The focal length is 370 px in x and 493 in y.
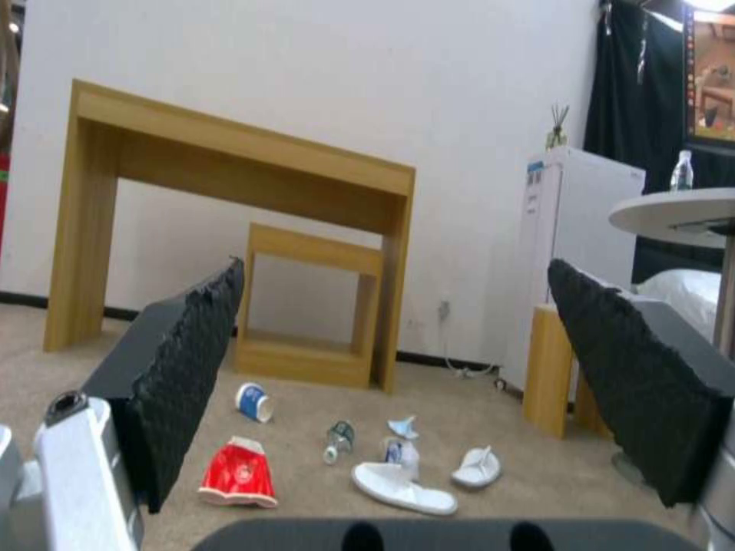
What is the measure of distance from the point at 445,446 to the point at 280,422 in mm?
573

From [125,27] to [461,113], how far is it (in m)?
2.020

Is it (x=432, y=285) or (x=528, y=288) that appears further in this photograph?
(x=432, y=285)

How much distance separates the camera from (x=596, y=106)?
266.3cm

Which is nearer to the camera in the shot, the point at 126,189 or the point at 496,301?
the point at 126,189

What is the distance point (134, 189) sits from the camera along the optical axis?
2.062 meters

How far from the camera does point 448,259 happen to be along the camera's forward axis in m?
2.478

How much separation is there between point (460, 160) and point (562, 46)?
1.035m

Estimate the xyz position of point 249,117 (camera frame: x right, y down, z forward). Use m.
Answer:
(-0.697, -0.697, 2.177)

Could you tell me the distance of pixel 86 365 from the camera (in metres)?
1.353

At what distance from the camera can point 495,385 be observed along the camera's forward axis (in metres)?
2.242

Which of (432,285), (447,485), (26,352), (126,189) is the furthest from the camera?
(432,285)

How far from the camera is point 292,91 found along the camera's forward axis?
87.82 inches

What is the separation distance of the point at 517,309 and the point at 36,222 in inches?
103.75

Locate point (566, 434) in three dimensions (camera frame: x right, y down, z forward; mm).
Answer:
(903, 544, 1675)

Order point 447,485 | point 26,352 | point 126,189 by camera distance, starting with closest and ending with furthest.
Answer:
point 447,485, point 26,352, point 126,189

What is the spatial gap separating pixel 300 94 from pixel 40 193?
4.727ft

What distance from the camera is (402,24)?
2371 mm

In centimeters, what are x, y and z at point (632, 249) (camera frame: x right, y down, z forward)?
(144.2, -10.9, 200.5)

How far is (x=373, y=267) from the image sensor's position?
67.64 inches

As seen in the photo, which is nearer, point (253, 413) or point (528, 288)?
point (253, 413)

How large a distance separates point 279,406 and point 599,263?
5.647ft

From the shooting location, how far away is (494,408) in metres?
1.832
